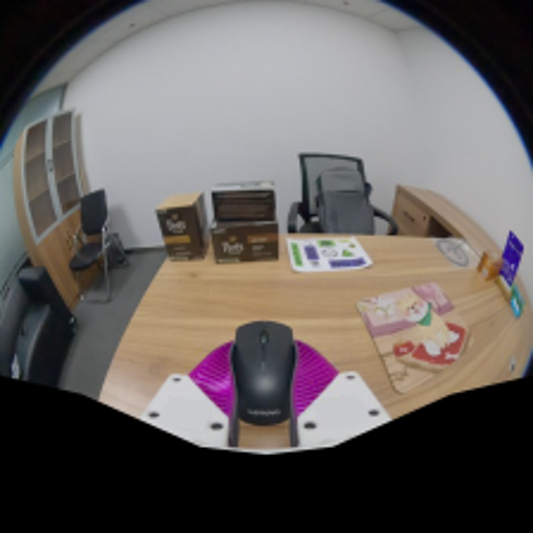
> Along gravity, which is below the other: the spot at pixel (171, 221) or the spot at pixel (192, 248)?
It's the spot at pixel (192, 248).
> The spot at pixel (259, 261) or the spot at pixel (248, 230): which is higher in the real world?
It's the spot at pixel (248, 230).
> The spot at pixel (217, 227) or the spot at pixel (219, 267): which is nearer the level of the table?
The spot at pixel (219, 267) is lower.
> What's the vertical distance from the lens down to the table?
The camera is at 0.289 m.
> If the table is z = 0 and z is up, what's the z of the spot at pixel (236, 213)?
Its height is 0.116 m.
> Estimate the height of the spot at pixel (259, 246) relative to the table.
Its height is 0.040 m.
